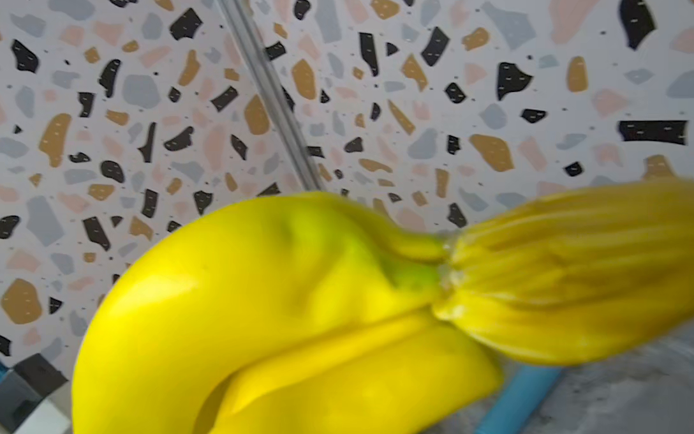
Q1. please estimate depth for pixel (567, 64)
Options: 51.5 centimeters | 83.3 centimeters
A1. 51.5 centimeters

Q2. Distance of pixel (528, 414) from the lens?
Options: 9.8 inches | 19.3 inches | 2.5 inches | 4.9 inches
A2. 19.3 inches

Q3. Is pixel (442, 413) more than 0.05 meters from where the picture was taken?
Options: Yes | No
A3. Yes

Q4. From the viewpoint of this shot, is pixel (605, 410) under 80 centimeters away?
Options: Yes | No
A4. Yes

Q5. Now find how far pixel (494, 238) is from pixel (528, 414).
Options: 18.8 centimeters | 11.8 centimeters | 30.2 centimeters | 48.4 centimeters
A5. 48.4 centimeters

